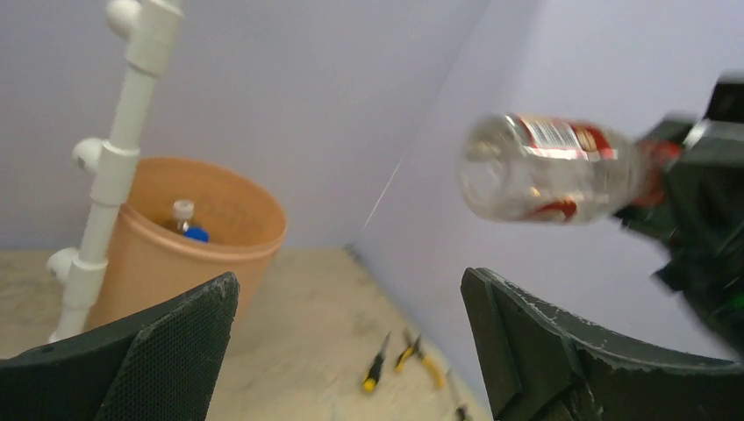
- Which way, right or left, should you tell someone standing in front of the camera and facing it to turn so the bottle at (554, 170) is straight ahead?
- Left.
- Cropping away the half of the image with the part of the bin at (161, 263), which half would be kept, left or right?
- Right.
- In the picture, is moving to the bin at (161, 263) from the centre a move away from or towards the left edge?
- Towards.
